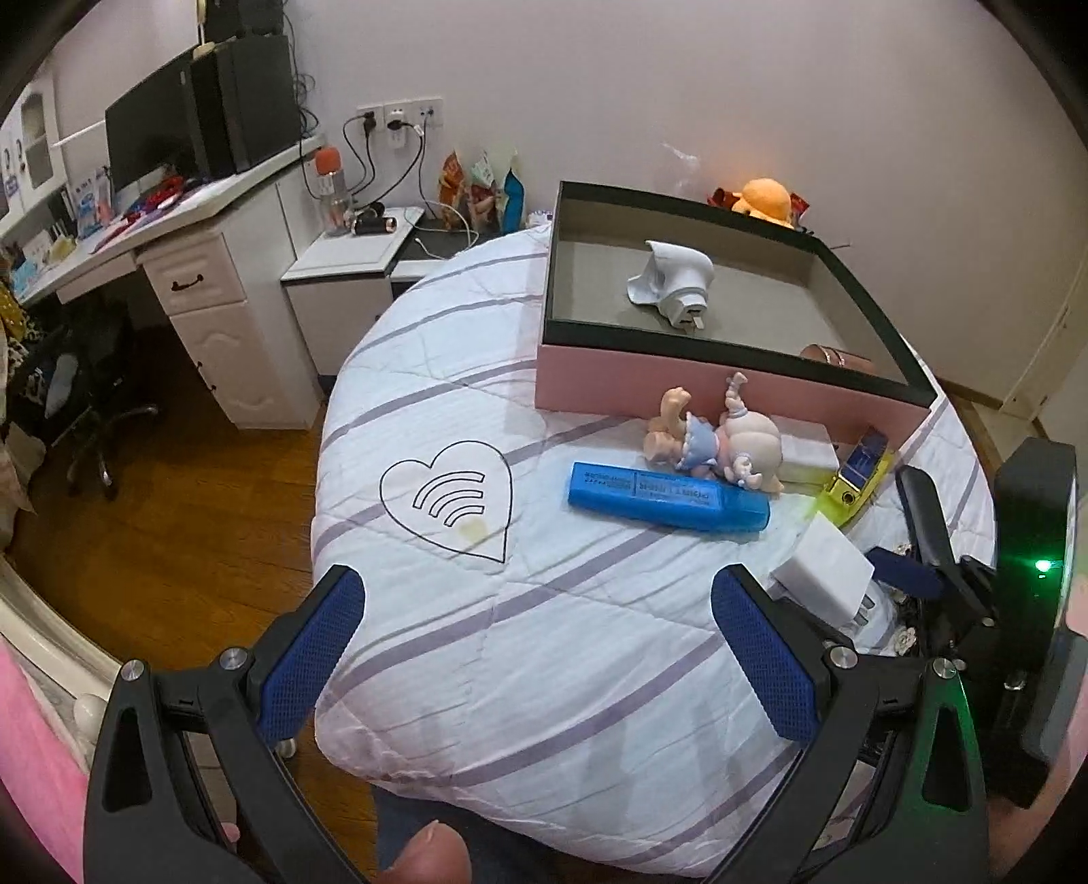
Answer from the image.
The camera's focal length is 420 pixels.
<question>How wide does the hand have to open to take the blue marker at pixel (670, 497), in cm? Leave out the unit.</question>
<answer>2.6</answer>
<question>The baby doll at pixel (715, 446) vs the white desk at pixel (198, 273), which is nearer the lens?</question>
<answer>baby doll</answer>
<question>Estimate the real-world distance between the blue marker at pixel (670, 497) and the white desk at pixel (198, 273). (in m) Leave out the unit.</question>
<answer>1.028</answer>
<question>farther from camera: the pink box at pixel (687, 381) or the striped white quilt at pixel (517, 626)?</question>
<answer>pink box</answer>
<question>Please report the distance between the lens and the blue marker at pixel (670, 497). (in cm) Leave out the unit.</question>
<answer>19.0</answer>
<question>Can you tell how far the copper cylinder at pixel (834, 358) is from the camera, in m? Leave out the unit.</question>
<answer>0.213</answer>
